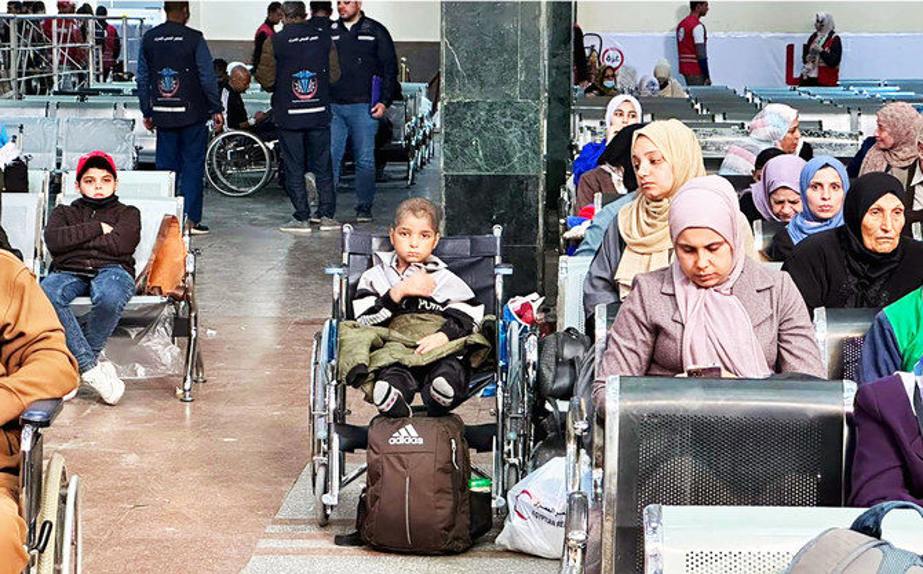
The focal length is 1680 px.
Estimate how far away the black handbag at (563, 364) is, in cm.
540.6
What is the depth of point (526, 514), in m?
5.574
